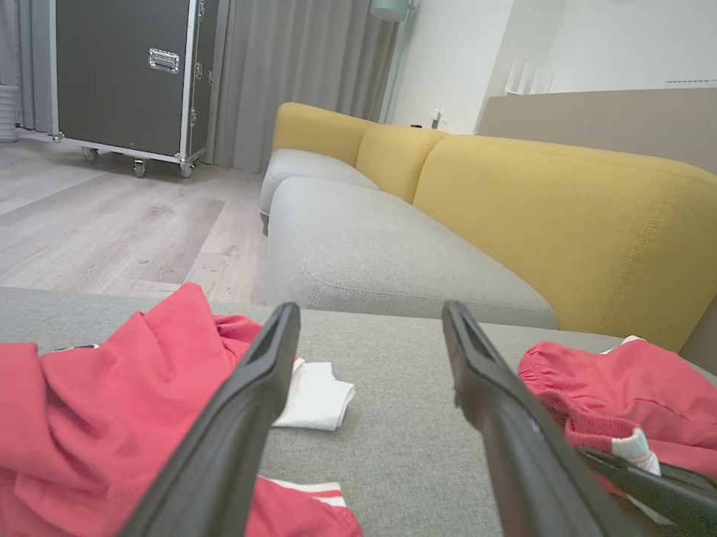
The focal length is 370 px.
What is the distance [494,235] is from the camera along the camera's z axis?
1.062 metres

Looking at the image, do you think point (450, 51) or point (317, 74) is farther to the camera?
point (317, 74)

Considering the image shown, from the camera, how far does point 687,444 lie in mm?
257

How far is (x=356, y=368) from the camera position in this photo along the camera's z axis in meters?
0.310

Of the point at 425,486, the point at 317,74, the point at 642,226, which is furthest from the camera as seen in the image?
the point at 317,74

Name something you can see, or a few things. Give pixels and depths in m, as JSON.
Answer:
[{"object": "garment", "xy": [622, 395], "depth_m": 0.284}, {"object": "yellow backrest", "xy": [562, 216], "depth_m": 0.830}, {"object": "jersey", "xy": [77, 403], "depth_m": 0.165}]

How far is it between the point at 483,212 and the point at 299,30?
9.265 ft

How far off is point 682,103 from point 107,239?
1.825 meters

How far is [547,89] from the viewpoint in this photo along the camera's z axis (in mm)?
1742

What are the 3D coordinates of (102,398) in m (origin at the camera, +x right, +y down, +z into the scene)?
(-0.131, 0.067, 0.184)

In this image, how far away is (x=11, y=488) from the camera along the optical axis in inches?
5.67

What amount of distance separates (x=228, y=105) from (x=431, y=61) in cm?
175.0

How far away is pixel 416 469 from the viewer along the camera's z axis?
0.221 metres

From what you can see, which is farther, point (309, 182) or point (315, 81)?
point (315, 81)

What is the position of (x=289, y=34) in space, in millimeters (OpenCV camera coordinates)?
(-573, -1948, 3099)

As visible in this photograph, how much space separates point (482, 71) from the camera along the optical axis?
1.823 m

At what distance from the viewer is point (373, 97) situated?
3.429m

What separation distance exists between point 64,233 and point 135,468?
1.536 metres
